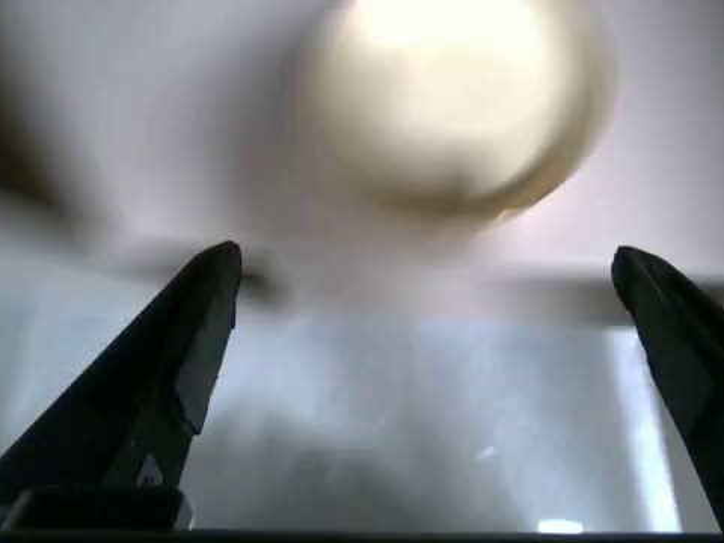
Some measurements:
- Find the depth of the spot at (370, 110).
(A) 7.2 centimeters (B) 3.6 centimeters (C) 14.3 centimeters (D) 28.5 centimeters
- (D) 28.5 centimeters
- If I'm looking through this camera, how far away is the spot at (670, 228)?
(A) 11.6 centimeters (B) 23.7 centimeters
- (B) 23.7 centimeters
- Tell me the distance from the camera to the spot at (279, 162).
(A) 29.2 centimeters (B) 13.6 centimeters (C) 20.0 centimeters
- (A) 29.2 centimeters
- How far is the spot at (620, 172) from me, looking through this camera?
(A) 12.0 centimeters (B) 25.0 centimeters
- (B) 25.0 centimeters
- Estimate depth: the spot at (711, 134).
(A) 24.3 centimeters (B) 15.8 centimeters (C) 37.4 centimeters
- (A) 24.3 centimeters
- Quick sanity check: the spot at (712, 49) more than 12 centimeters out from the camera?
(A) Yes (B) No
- (A) Yes
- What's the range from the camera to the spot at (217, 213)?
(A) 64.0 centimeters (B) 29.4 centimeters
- (B) 29.4 centimeters
